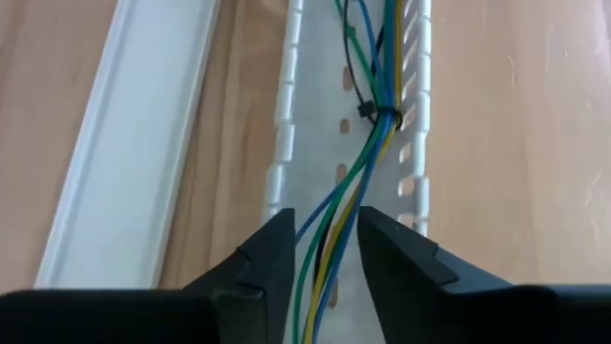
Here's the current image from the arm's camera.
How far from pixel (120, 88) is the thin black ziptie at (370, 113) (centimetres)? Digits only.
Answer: 12.6
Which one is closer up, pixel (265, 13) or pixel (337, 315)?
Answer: pixel (337, 315)
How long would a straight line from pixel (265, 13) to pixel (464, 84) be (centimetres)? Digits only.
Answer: 10.8
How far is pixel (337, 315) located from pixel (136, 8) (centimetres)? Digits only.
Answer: 18.5
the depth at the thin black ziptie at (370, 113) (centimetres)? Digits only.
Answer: 15.3
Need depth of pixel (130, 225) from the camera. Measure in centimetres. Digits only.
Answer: 15.0
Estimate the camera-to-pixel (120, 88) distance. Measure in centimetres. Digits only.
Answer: 16.3
